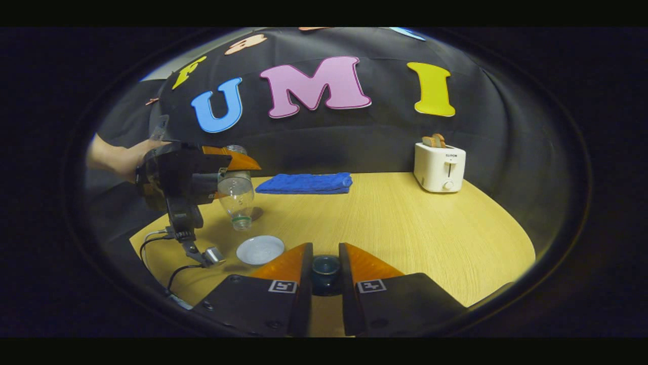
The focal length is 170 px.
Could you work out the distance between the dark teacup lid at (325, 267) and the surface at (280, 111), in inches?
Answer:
24.8
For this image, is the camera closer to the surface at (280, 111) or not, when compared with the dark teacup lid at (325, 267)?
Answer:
no
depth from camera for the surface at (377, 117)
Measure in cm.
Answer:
51.8
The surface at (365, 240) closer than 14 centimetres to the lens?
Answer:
no
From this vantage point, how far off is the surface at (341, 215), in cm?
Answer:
40.8
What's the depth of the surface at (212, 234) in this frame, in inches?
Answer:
14.0
